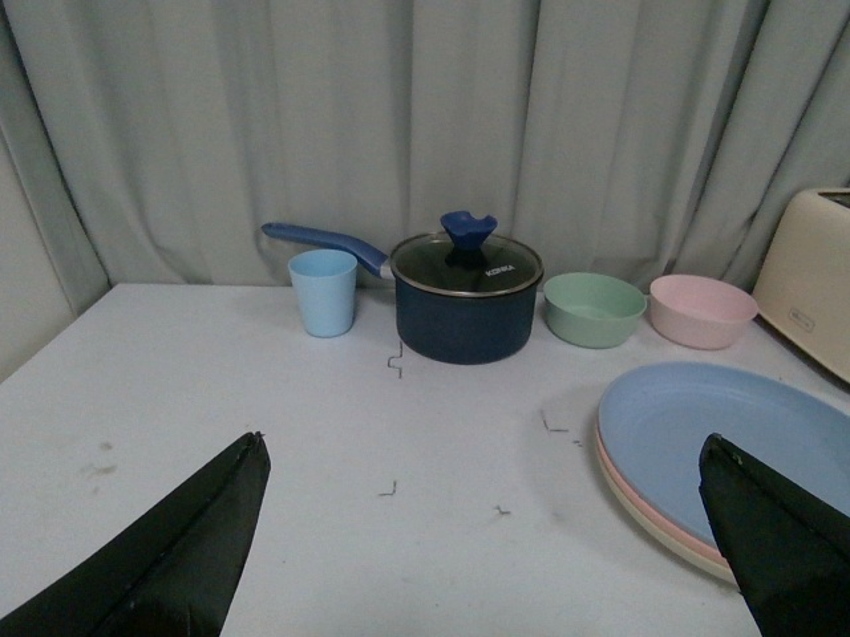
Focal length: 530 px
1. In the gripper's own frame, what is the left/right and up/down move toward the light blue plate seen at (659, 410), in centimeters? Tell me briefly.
You'd move 21.0 centimeters right and 24.4 centimeters down.
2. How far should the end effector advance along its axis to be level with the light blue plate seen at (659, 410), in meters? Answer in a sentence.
The fingertips would come level with the light blue plate seen at (659, 410) after a forward move of 0.308 meters.
